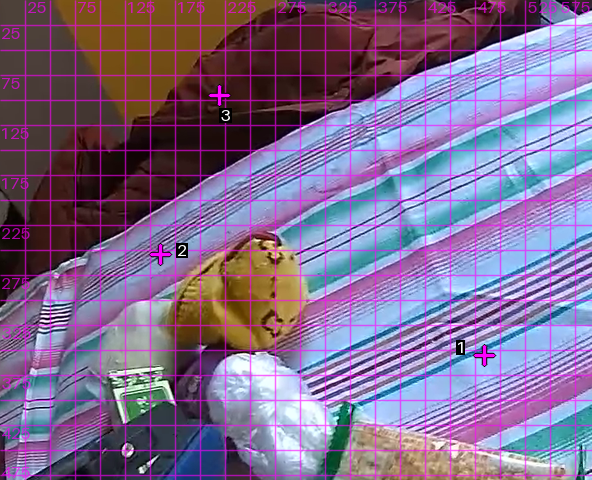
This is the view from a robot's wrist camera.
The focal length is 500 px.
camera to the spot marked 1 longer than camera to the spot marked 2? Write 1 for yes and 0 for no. 0
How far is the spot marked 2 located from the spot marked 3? Roughly 7.7 inches
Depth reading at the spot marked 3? Roughly 19.5 inches
